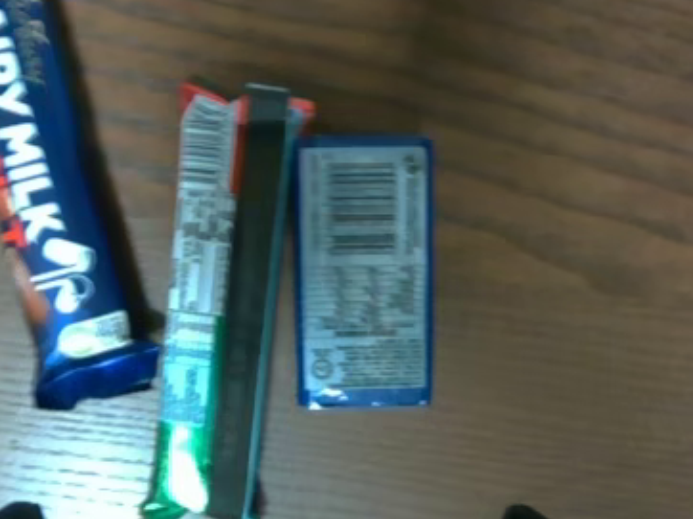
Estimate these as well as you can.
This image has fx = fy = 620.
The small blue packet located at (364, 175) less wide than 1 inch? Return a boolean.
False
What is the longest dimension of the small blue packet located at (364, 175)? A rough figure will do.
Approximately 3 inches
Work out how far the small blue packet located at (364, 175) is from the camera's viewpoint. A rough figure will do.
Approximately 7 inches
